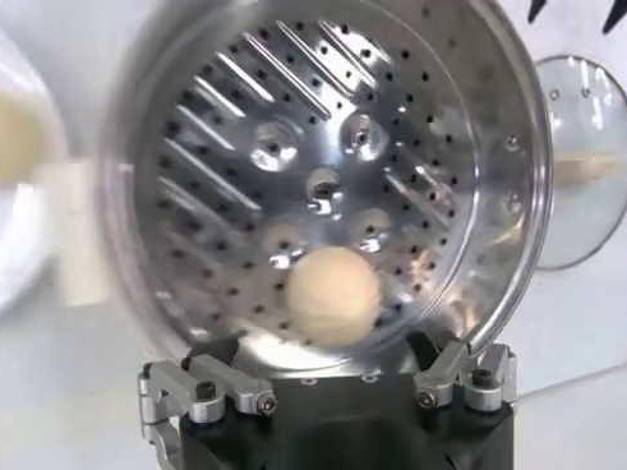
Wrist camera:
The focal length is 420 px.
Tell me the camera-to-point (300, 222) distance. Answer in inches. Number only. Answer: 12.5
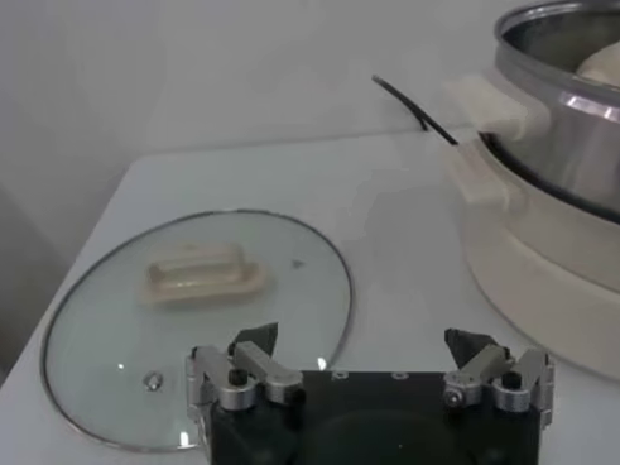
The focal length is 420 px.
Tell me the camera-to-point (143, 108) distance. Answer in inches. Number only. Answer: 24.3
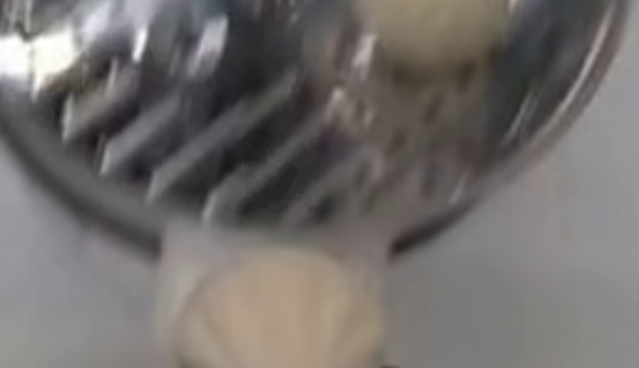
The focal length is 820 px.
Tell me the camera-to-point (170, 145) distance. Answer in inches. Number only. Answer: 14.4
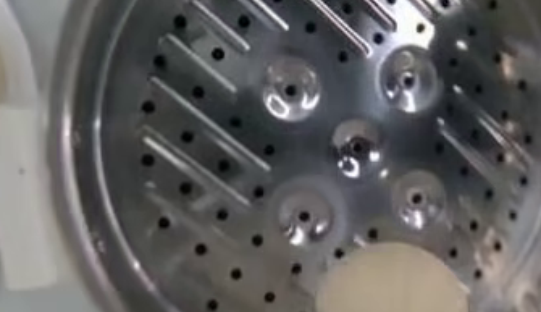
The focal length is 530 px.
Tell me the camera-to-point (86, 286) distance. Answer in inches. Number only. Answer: 9.4
